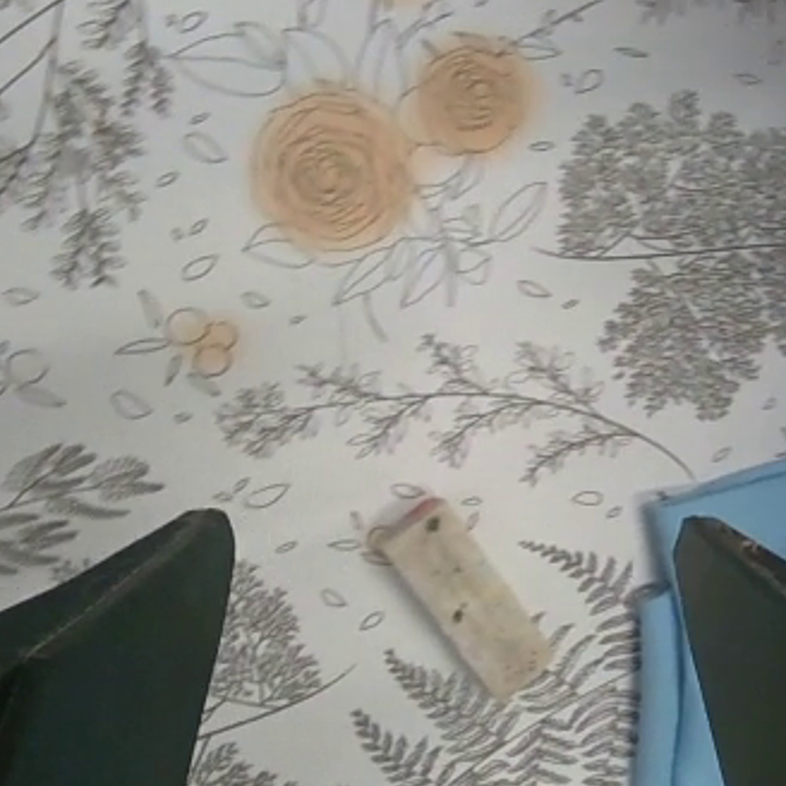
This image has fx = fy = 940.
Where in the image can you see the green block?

not visible

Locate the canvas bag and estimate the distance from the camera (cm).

not in this picture

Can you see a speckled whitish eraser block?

yes

